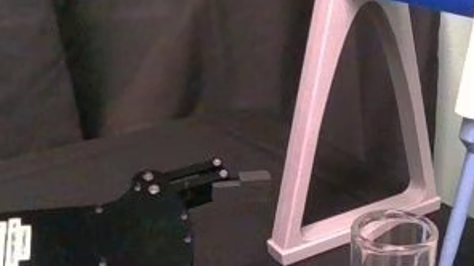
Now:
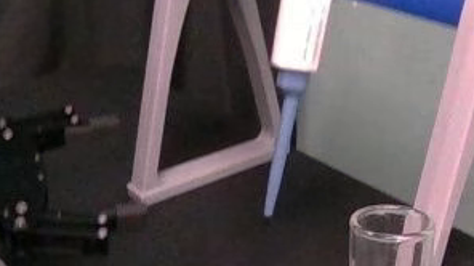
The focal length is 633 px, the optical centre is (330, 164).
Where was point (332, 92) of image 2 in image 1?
hidden
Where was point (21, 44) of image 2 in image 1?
[161, 88]
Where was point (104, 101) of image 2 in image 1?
[241, 147]
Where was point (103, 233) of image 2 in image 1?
out of view
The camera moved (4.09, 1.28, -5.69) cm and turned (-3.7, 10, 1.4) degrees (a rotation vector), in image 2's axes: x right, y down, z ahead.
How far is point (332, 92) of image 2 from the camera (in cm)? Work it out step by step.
In image 1: hidden, so can't triangulate
Depth by eye ≈ 103.1 cm
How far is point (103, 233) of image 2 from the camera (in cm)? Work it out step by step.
In image 1: out of view, so can't triangulate
Depth by eye ≈ 35.5 cm
